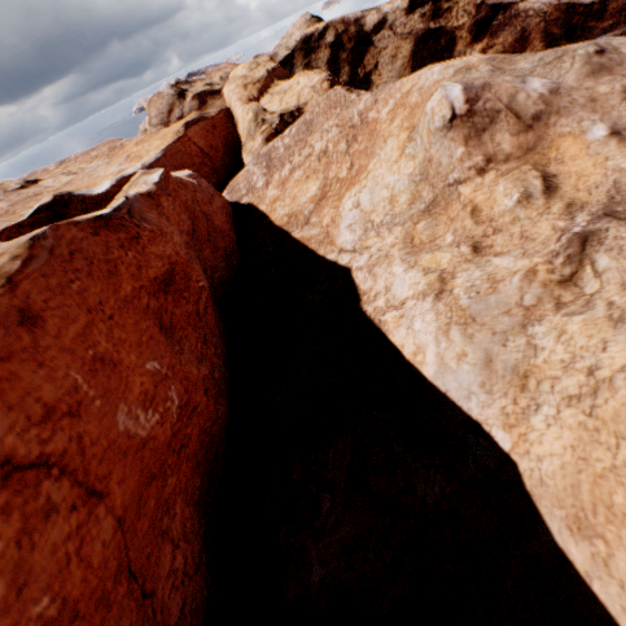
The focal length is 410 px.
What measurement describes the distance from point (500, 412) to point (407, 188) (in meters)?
9.86

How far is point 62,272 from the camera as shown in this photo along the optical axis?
26.6 ft

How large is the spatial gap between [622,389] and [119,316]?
10294mm

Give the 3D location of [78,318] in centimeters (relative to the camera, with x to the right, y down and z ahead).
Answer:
(-416, 6, 787)

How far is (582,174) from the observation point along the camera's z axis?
1221 centimetres

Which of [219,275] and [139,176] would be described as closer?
[139,176]

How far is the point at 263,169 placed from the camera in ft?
77.3

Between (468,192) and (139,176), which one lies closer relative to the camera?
(468,192)

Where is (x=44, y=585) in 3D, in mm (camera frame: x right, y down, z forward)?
(-3435, 3506, 5869)

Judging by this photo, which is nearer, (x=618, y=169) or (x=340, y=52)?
(x=618, y=169)

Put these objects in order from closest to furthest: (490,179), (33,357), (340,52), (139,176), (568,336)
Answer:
(33,357) < (568,336) < (490,179) < (139,176) < (340,52)

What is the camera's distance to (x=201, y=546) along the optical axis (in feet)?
35.0

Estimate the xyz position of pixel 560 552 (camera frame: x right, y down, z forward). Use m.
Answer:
(4.83, 4.63, 7.84)

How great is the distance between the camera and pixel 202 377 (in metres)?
12.0

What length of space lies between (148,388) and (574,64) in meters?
17.5

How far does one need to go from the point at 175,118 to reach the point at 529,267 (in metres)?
48.5

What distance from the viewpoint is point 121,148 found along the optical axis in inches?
2305

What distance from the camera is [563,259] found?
10818 millimetres

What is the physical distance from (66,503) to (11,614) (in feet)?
4.48

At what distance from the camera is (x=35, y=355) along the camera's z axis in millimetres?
6833

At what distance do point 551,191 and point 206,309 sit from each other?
1216 centimetres

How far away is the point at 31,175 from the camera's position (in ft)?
196

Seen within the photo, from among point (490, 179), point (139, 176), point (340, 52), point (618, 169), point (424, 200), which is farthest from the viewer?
point (340, 52)
